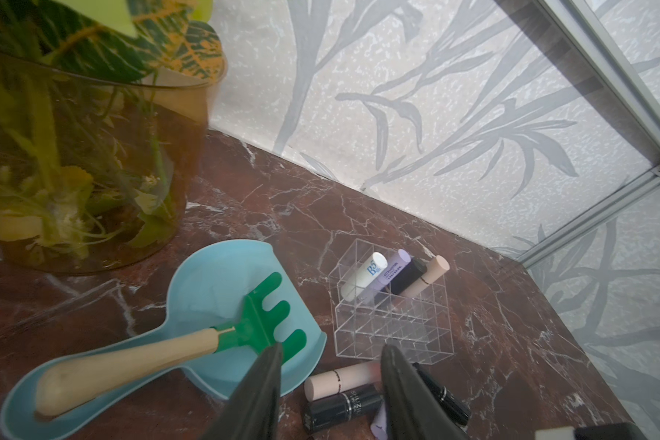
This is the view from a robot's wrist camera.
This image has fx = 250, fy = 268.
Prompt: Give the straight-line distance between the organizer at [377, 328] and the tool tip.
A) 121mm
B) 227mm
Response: B

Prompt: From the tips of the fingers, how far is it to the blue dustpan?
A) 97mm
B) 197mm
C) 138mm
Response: B

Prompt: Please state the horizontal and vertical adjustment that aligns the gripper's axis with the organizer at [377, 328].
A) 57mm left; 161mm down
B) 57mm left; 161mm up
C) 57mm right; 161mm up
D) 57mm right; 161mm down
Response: D

